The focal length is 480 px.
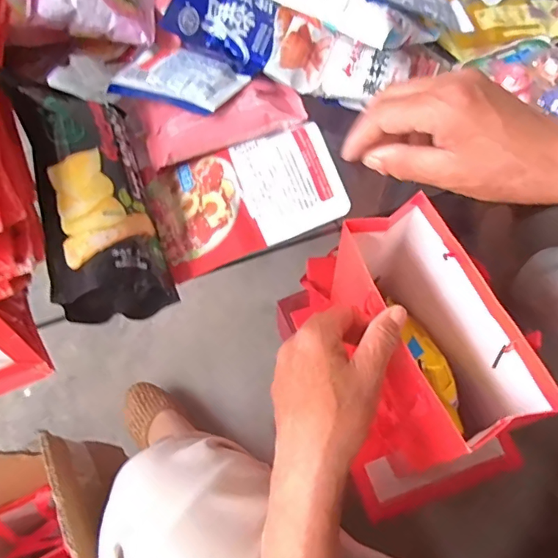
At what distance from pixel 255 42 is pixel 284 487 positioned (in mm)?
367

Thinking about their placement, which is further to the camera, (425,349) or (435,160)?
(425,349)

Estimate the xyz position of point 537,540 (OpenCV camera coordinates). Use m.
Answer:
(0.372, 0.376, 0.692)

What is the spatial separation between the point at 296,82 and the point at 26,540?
0.535 metres

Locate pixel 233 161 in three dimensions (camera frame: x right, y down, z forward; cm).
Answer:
(-3.7, -9.5, 38.7)

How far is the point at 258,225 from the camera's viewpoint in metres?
0.371

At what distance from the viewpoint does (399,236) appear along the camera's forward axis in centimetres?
46.2

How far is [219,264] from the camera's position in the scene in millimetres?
369

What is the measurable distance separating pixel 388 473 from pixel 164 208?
0.383 m

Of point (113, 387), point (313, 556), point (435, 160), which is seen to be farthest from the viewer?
point (113, 387)

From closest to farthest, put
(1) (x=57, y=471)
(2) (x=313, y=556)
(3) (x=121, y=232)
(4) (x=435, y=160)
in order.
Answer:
(2) (x=313, y=556), (4) (x=435, y=160), (3) (x=121, y=232), (1) (x=57, y=471)

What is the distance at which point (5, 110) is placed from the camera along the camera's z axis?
1.229 ft

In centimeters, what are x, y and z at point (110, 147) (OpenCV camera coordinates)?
(-12.8, -10.0, 36.4)

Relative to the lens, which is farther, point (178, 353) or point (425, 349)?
point (178, 353)

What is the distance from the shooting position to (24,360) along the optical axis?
1.139 ft

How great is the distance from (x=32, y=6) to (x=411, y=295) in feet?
1.431

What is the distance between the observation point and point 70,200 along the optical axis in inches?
12.92

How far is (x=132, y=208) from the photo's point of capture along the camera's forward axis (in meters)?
0.342

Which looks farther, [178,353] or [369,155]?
[178,353]

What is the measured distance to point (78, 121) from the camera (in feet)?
1.197

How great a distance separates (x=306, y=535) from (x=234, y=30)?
1.315 feet

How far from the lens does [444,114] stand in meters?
0.274

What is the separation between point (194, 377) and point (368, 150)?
0.592 metres
